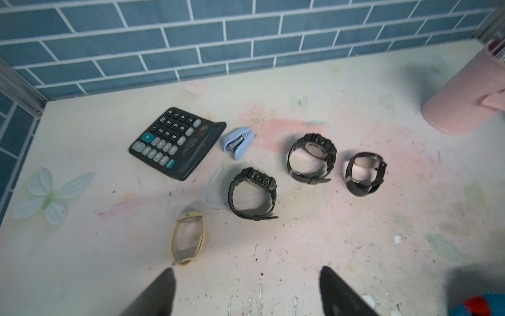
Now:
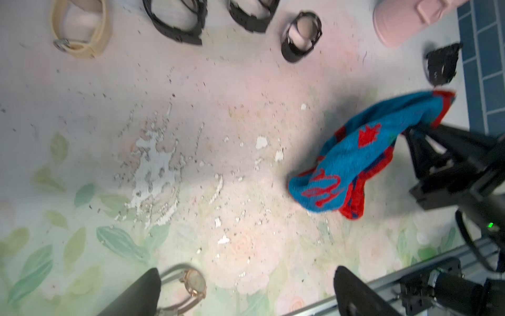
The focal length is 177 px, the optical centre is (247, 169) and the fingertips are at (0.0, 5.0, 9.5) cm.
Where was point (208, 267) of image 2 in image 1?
out of view
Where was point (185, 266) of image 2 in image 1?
out of view
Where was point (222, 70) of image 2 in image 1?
[299, 230]
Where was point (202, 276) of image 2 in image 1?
out of view
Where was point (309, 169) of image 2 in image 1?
out of view
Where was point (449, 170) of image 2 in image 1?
out of view
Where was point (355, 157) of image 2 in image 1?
out of view
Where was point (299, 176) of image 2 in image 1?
out of view
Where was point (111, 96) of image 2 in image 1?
[211, 294]
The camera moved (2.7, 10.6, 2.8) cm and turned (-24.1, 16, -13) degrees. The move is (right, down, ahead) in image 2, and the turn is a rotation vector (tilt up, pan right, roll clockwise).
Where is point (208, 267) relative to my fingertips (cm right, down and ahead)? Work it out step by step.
In image 1: out of view, so can't triangulate
Depth ≈ 23.2 cm
Right of the camera ≈ -5.0 cm
Down from the camera ≈ 12.0 cm
Offset = (right, down, depth) - fingertips = (-5.0, 12.0, 23.2) - (0.0, 5.0, 9.5) = (-5.0, 7.0, 13.7) cm
If I closed now, would that point be between the fingertips? no
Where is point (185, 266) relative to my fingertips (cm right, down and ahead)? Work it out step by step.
In image 1: out of view, so can't triangulate
Depth ≈ 22.2 cm
Right of the camera ≈ -7.7 cm
Down from the camera ≈ 11.4 cm
Offset = (right, down, depth) - fingertips = (-7.7, 11.4, 22.2) - (0.0, 5.0, 9.5) = (-7.7, 6.4, 12.7) cm
If I closed now, would that point be between the fingertips? no
